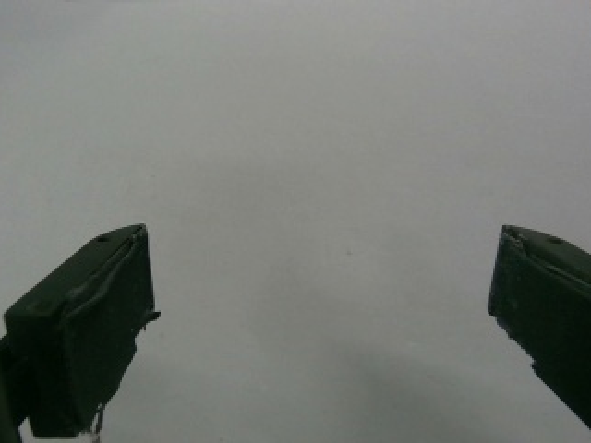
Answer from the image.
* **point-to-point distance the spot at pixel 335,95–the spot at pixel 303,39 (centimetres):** 5.5
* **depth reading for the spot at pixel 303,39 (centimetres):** 24.3
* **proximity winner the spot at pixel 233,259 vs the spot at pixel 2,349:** spot at pixel 2,349
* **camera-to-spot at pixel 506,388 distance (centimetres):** 13.4
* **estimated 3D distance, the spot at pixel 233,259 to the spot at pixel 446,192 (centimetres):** 9.8
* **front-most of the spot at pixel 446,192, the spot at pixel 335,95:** spot at pixel 446,192
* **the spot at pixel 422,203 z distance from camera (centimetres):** 17.5
